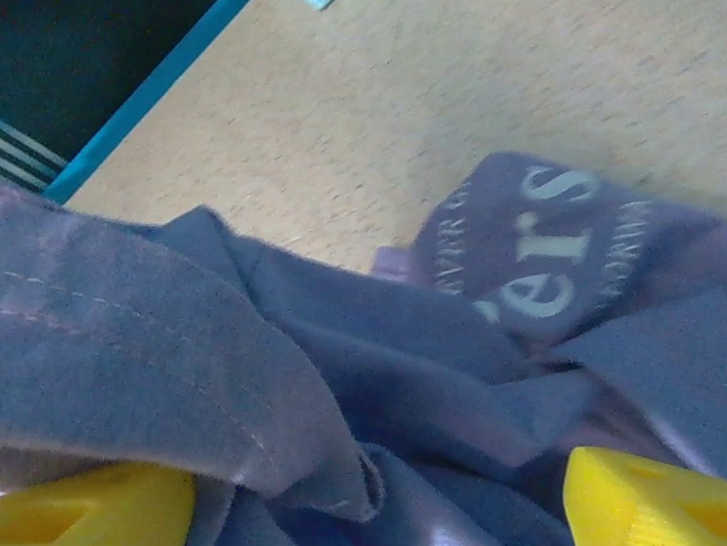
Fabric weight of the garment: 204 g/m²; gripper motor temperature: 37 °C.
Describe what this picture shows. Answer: A crumpled bluish-purple garment with pale printed lettering lies on a beige speckled surface, with two yellow gripper fingers at the bottom and a dark, blue-edged area at the top left.
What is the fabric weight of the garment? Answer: The garment's fabric weight is 204 g/m².
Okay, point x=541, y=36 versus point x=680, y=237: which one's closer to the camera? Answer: point x=680, y=237
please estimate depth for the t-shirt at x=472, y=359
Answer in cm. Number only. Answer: 21.6
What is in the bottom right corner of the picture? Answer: It is a yellow gripper finger.
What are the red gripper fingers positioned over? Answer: The fingers are yellow; they're over crumpled fabric.
